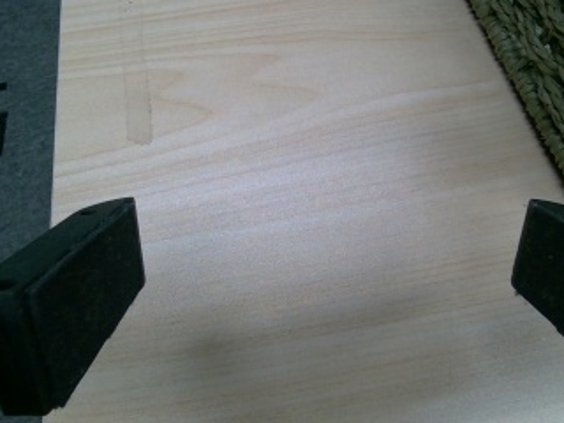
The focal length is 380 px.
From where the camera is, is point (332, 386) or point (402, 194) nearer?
point (332, 386)

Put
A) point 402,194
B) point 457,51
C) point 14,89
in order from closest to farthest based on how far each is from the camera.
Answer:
point 402,194
point 457,51
point 14,89

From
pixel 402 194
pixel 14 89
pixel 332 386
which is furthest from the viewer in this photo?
pixel 14 89

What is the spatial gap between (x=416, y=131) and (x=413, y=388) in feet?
0.298

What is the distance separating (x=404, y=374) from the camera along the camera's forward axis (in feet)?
0.373

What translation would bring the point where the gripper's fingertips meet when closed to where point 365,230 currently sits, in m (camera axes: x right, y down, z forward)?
(0.013, 0.004, 0.020)

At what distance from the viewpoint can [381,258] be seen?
0.418 ft

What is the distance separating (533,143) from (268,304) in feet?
0.379

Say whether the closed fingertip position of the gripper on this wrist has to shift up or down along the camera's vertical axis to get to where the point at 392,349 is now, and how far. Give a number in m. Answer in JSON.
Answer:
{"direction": "down", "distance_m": 0.041}

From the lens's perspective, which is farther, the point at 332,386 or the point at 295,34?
the point at 295,34

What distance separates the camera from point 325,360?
0.116 m

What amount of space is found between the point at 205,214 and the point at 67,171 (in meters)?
0.055

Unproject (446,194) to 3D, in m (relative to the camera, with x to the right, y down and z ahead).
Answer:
(0.059, -0.006, 0.134)

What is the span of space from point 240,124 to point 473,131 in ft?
0.295

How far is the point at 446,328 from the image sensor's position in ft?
0.387

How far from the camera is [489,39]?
0.159 metres

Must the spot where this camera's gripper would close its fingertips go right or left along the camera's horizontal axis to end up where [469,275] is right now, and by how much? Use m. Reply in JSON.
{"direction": "right", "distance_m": 0.047}

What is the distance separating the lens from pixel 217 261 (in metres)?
0.130

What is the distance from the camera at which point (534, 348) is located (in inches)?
4.50

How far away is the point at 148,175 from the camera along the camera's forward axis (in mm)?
143

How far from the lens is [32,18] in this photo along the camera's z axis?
41.82 inches

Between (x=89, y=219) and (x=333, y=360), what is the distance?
7.9 cm

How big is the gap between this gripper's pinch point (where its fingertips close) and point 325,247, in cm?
2.1

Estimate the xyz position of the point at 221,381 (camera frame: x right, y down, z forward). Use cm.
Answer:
(-1.8, 5.1, 11.6)

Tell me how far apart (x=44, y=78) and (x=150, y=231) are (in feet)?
3.494

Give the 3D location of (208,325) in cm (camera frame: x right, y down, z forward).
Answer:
(-2.3, 3.6, 12.2)

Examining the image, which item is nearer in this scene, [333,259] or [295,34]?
[333,259]
